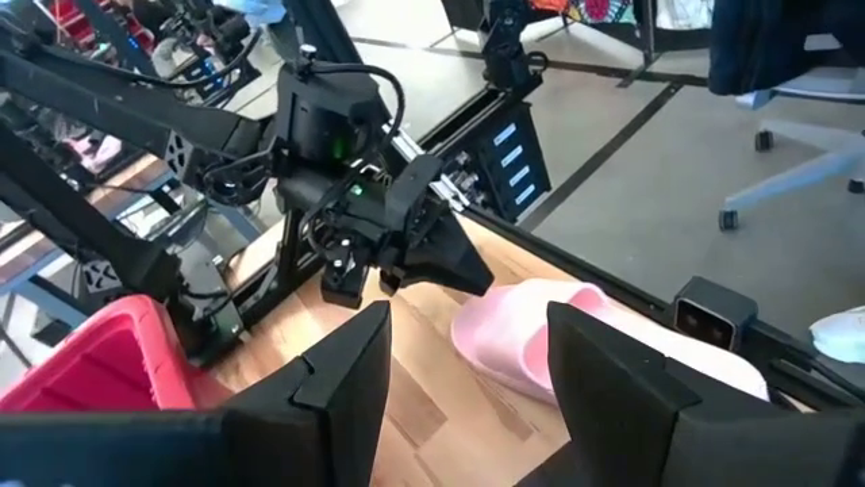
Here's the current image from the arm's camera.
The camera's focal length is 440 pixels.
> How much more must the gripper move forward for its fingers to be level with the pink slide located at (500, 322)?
0.230 m.
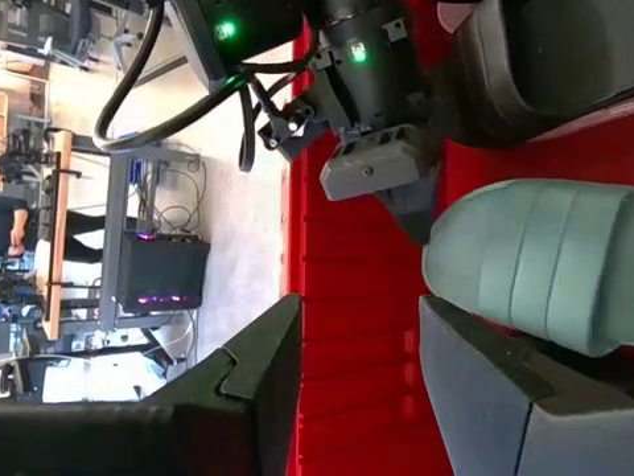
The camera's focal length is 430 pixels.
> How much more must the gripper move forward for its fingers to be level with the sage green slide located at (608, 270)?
0.120 m.
